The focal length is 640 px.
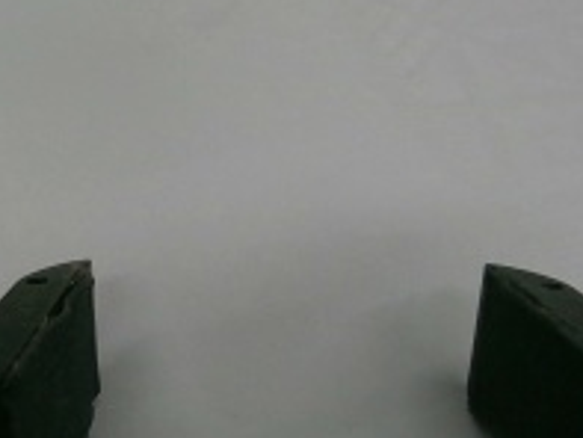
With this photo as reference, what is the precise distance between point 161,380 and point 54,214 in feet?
0.132

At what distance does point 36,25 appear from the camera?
0.151 meters

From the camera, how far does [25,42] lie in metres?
0.147

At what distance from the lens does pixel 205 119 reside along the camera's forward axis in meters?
0.138

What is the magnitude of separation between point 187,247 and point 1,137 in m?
0.048

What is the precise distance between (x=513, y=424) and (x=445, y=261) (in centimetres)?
4.3

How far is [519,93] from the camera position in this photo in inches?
5.89

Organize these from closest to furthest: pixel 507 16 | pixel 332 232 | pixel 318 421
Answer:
pixel 318 421, pixel 332 232, pixel 507 16

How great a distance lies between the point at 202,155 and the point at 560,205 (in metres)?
0.071

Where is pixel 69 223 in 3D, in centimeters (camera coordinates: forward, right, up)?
(12.0, -4.3, -0.1)

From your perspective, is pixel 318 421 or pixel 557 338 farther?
pixel 318 421

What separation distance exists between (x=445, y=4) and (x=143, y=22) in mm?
73

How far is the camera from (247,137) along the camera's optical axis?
0.136 m

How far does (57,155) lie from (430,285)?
78mm

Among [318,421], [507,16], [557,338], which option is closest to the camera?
[557,338]

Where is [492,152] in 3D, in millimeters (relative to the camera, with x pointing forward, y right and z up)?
(139, 41, 13)

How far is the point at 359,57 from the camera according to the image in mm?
152

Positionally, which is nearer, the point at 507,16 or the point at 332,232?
the point at 332,232

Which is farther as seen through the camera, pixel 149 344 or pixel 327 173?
pixel 327 173

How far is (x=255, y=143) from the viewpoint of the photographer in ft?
0.443

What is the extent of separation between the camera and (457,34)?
0.523ft

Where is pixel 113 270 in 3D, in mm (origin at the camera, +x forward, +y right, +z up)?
(115, -33, -9)

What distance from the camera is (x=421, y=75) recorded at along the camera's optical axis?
0.151m
